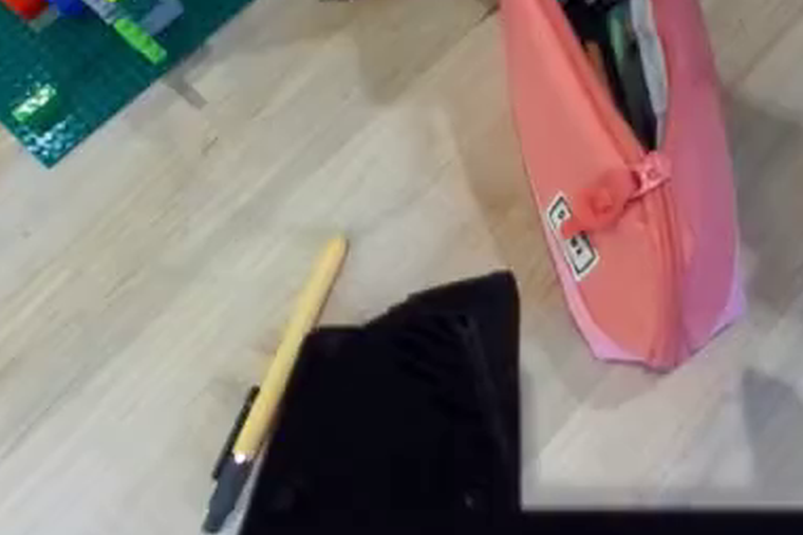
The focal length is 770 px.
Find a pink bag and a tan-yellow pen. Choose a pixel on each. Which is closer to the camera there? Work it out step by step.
Pink bag: pixel (632, 201), depth ≈ 29.3 cm
Tan-yellow pen: pixel (233, 472), depth ≈ 34.1 cm
Compare the depths: 29.3 < 34.1
Closer: pink bag
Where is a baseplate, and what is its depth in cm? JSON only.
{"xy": [72, 60], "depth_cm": 43.1}
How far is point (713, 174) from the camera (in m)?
0.328
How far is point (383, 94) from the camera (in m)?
0.422
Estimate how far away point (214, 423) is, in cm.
35.7
